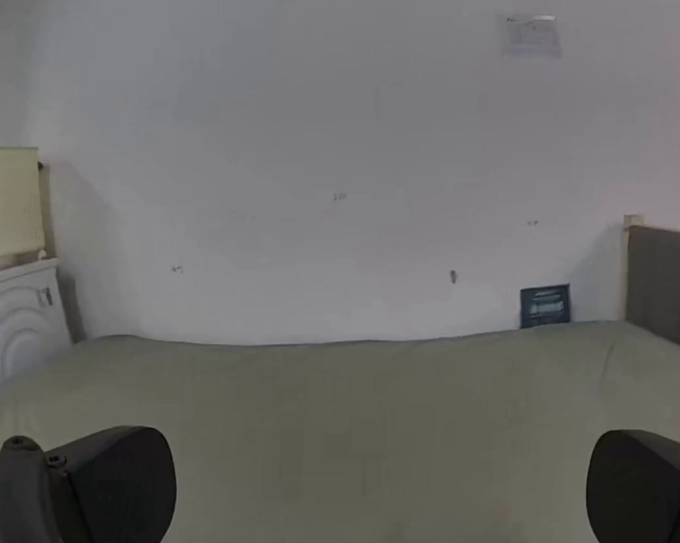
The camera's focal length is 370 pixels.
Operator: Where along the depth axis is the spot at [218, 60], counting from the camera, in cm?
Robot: Roughly 113.9 cm from the viewpoint.
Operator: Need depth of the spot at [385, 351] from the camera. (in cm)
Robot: It's 105.1 cm away.
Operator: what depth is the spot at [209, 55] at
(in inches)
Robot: Looks like 44.9 in.
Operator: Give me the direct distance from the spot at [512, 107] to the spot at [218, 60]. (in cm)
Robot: roughly 102.1 cm
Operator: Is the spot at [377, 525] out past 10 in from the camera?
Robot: yes
